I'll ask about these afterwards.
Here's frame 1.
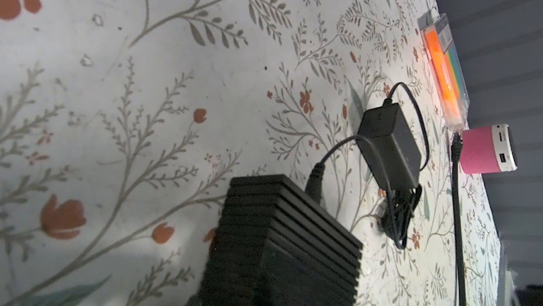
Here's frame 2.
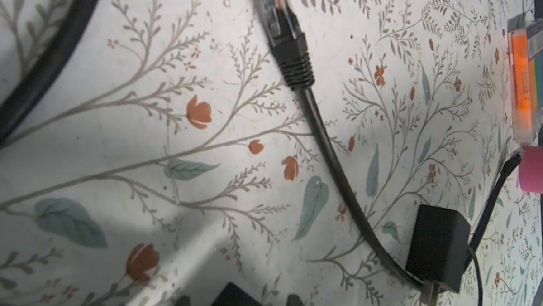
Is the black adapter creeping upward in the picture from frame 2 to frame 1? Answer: yes
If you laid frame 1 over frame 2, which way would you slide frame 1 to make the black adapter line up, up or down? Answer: down
